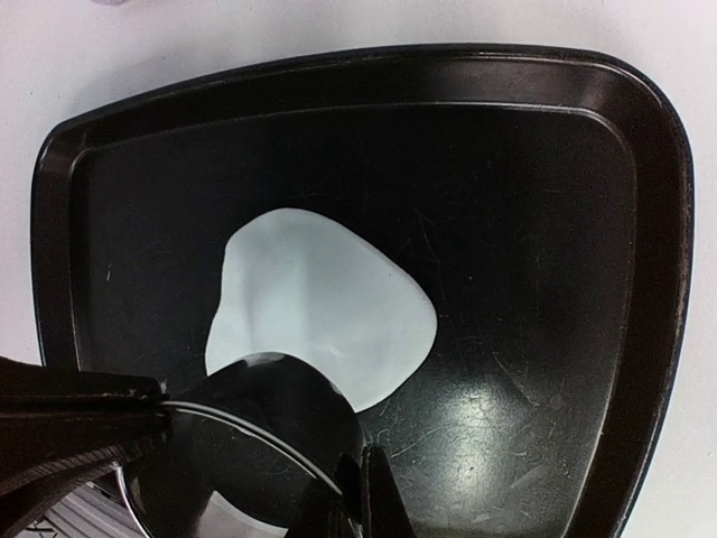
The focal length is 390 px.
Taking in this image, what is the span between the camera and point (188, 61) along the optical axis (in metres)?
0.172

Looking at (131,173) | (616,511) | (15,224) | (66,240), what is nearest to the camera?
(616,511)

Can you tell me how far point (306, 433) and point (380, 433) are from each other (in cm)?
8.9

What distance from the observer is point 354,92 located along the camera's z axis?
5.74 inches

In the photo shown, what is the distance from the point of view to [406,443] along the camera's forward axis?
156 mm

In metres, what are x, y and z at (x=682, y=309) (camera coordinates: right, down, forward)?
(0.113, 0.014, 0.097)

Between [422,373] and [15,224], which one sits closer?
[422,373]

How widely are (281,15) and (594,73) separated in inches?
5.46

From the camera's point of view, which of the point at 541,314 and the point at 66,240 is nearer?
the point at 541,314

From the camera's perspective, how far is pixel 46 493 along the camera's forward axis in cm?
6.0

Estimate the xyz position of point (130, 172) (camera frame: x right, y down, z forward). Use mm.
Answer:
(-125, -55, 190)

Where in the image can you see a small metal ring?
[252,432]

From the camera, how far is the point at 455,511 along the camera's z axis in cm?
15.2

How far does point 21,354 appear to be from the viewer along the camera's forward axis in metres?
0.258

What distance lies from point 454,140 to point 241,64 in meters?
0.107

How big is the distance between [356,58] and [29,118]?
0.967ft

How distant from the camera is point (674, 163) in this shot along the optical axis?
0.098 meters

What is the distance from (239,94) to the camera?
0.150 meters
